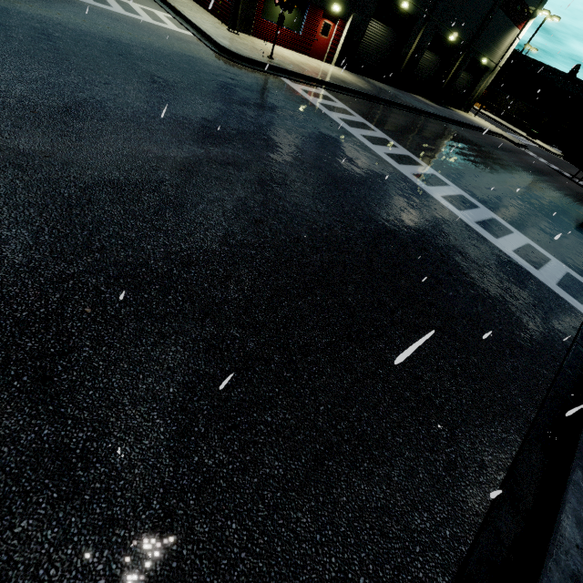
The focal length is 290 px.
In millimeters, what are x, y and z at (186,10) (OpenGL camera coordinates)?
(-5372, 14348, -14883)

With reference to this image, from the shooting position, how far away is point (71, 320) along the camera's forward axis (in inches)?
112

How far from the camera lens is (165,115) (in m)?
6.59

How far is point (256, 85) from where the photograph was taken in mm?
11055

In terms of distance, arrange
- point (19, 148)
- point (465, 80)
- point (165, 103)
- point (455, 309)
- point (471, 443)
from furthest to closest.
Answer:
1. point (465, 80)
2. point (165, 103)
3. point (455, 309)
4. point (19, 148)
5. point (471, 443)

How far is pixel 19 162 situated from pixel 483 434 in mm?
7150

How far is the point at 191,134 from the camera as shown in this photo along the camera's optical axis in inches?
253

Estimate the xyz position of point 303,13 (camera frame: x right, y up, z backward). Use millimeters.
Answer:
(745, 16856, -17656)

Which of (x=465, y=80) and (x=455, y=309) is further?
(x=465, y=80)

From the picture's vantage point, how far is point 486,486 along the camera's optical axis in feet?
10.6

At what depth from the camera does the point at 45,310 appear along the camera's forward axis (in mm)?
2822

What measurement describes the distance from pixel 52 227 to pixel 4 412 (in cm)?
222

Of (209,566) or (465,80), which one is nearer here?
(209,566)

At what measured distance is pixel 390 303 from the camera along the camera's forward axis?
484 centimetres

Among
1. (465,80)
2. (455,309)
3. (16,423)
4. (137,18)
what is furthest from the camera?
(465,80)

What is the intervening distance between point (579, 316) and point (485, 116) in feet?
193

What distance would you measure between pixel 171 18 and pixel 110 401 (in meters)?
18.1

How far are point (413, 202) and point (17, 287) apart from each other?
8.78m

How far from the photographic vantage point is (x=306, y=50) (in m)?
19.3

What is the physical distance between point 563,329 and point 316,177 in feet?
21.6

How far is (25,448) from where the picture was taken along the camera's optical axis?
83.5 inches

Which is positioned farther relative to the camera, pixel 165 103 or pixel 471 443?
pixel 165 103

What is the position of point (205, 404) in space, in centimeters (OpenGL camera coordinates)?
(-81, -107, -276)
